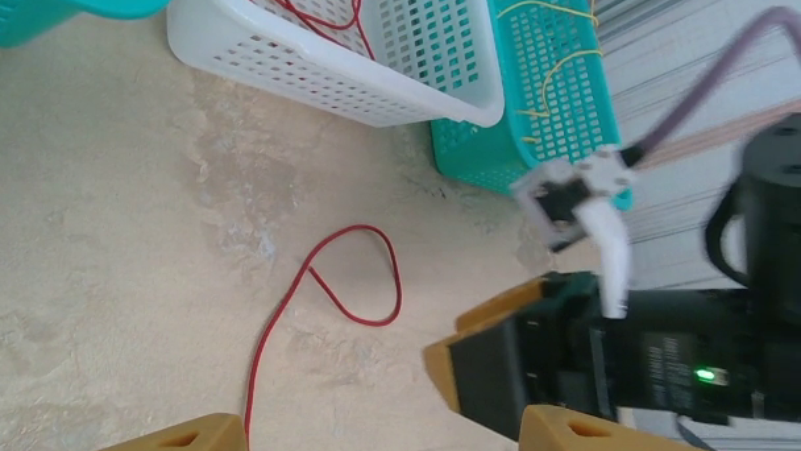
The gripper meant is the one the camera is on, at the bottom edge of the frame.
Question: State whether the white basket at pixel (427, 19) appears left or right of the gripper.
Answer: right

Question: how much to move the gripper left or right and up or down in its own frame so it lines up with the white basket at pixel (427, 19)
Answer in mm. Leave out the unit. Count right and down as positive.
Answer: 42, -52

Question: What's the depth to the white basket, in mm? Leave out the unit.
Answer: 445

